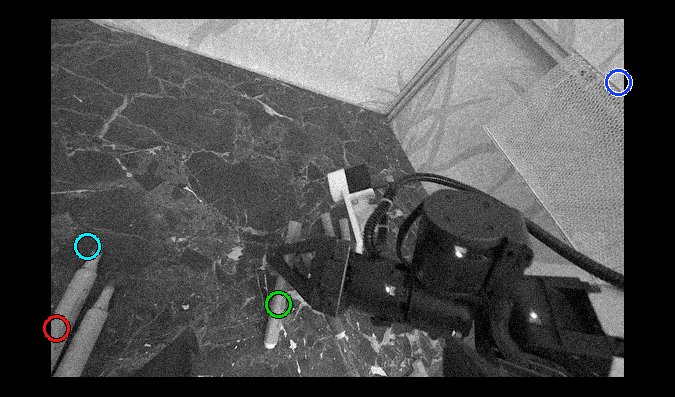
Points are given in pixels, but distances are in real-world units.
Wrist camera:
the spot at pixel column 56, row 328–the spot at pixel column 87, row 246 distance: 7.2 cm
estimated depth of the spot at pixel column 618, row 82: 54.4 cm
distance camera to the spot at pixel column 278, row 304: 29.4 cm
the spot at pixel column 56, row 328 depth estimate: 17.8 cm
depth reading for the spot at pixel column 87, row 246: 22.3 cm
